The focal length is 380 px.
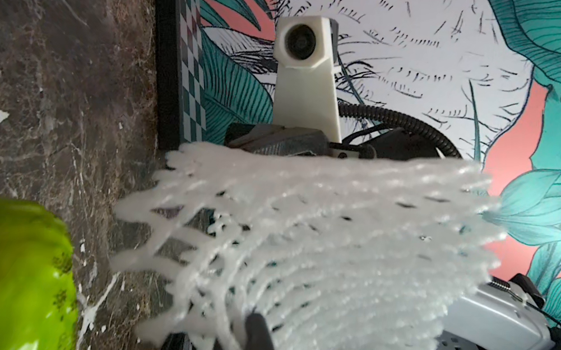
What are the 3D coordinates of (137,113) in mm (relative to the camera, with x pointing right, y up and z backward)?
(-151, 60, -378)

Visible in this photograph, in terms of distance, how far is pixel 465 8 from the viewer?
67.1 centimetres

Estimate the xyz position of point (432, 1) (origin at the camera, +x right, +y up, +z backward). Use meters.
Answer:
(0.268, 0.291, -0.669)

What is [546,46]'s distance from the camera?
2.243 feet

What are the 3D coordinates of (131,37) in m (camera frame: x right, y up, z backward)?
(-0.159, 0.137, -0.373)

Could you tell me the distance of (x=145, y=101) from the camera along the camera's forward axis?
1.323 ft

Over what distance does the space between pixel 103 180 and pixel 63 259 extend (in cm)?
18.7

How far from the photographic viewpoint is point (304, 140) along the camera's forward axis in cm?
21.2

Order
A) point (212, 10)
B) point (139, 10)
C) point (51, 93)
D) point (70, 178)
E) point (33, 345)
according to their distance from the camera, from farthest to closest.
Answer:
point (212, 10) > point (139, 10) > point (70, 178) > point (51, 93) > point (33, 345)

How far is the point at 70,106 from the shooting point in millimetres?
254

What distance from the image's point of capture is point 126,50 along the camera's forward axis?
1.179 ft

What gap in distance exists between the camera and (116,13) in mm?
336

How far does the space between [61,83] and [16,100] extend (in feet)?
0.160

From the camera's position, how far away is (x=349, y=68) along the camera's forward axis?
69.7cm

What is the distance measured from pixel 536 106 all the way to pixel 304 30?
0.658 metres

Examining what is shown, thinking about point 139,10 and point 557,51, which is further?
point 557,51

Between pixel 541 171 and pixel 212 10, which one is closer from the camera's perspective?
pixel 212 10

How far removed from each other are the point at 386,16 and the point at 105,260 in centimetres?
60.1

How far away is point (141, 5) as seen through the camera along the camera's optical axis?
406mm

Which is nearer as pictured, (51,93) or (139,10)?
(51,93)

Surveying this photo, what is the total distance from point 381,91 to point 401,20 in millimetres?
124

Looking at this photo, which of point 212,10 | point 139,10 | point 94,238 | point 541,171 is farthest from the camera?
point 541,171

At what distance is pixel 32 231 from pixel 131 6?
12.71 inches
